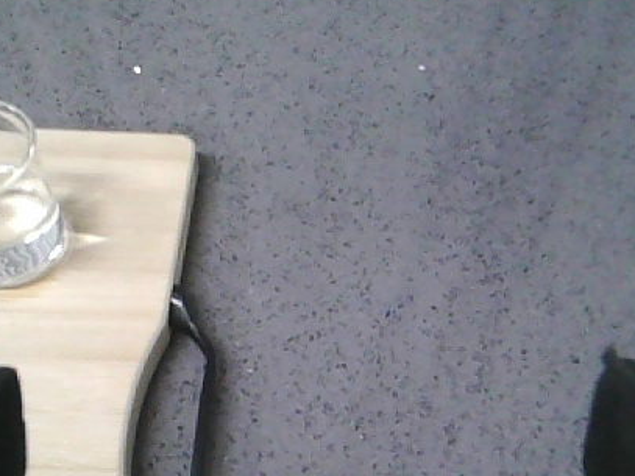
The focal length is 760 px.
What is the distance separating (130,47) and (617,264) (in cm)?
27.3

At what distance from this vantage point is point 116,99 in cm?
39.3

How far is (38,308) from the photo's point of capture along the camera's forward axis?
0.298 m

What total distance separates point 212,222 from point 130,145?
5.2 centimetres

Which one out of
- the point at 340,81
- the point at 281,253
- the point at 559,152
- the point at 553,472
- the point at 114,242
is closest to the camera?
the point at 553,472

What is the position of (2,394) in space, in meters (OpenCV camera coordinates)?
(-0.043, 0.021, 0.107)

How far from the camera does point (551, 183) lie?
367 millimetres

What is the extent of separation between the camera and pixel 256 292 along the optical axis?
0.326 meters

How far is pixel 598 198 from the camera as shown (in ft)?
1.186

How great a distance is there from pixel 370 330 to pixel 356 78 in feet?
0.501

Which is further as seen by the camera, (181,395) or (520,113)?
(520,113)

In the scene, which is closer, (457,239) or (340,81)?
(457,239)

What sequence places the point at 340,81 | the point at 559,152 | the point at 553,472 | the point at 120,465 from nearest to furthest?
the point at 120,465 < the point at 553,472 < the point at 559,152 < the point at 340,81

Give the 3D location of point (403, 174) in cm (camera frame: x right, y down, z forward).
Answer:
(4.1, -3.1, 36.7)

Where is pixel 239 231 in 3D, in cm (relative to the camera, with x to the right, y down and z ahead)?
(-3.5, -0.3, 34.5)

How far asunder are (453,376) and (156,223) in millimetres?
137

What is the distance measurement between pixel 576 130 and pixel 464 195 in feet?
0.252

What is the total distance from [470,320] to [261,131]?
0.141 meters

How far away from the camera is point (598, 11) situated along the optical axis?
0.446 metres

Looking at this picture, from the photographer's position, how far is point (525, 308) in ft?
1.066

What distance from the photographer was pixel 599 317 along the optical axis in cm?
32.3

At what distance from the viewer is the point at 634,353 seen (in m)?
0.314
